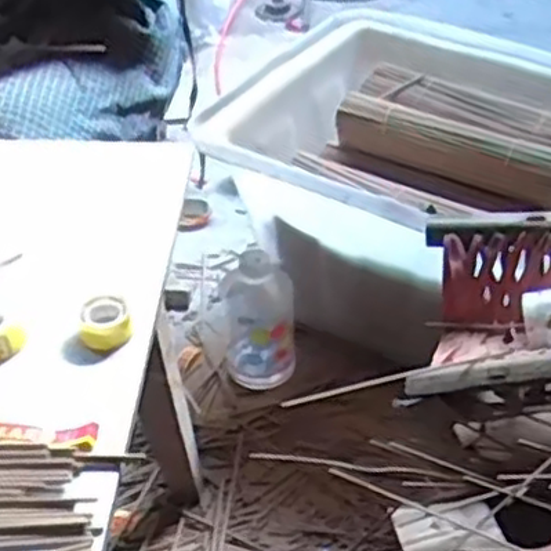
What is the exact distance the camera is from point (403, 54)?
127.3cm

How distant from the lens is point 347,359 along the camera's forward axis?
1.25 m

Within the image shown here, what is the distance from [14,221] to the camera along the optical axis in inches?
29.82

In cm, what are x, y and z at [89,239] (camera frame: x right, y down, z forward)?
(-14.8, -2.5, 73.4)

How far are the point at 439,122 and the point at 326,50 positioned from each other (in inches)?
9.03

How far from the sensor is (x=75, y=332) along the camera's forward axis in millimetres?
651

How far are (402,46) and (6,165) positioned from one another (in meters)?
0.65

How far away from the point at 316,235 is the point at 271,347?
17.1 cm

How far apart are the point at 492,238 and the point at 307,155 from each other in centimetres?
38.6

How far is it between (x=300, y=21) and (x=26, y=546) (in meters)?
1.64

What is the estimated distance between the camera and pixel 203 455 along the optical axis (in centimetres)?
109.6

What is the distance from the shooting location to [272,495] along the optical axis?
104.3 cm

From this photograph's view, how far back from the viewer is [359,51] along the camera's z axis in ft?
4.25

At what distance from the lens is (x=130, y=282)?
26.20 inches

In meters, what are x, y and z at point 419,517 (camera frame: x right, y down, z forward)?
(0.125, 0.211, 0.733)

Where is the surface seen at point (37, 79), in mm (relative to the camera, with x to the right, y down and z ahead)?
(-233, -188, 939)

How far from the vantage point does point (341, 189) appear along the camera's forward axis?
1.02 m
